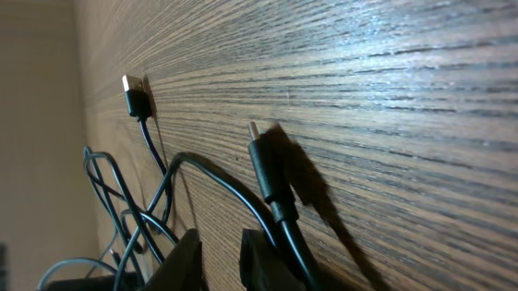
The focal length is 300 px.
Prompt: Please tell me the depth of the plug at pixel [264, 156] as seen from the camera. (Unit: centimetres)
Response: approximately 7.9 cm

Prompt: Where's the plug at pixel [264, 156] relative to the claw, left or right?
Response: right

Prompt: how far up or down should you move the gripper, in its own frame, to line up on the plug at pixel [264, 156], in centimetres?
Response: 3.3 cm up

